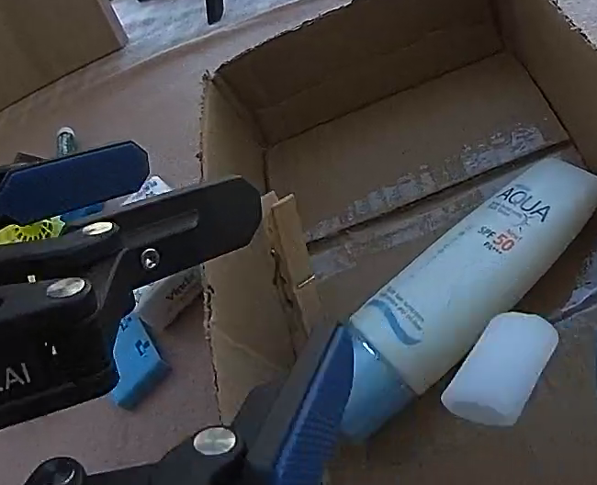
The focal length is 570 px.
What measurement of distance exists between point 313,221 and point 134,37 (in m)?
0.349

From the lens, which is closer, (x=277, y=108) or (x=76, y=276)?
(x=76, y=276)

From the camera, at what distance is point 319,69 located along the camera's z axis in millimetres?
298

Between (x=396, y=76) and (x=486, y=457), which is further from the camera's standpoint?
(x=396, y=76)

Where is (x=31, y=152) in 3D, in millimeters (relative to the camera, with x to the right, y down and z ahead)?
(-258, -74, 490)

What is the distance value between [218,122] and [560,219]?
0.171 m

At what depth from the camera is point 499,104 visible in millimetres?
271

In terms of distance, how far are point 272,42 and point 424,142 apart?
0.096 m

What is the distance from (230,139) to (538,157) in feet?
0.506

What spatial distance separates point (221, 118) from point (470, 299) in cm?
16.0

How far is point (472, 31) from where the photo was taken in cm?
28.4

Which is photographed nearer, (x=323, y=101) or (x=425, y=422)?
(x=425, y=422)

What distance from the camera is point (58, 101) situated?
20.56 inches

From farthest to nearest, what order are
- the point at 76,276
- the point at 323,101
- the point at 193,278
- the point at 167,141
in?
1. the point at 167,141
2. the point at 323,101
3. the point at 193,278
4. the point at 76,276

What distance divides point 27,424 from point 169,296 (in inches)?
5.67

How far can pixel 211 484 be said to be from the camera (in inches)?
3.08

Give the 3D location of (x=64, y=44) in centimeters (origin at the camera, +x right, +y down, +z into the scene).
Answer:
(-25.0, -18.6, 52.1)

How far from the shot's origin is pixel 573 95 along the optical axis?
22.4 cm

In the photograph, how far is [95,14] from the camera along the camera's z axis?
1.625 feet

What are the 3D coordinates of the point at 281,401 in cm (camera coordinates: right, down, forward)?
(-0.4, 2.7, 9.6)

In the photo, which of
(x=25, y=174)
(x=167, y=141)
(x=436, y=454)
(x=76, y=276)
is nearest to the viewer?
(x=76, y=276)

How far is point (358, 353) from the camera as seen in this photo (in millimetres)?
206

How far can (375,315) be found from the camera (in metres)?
0.211
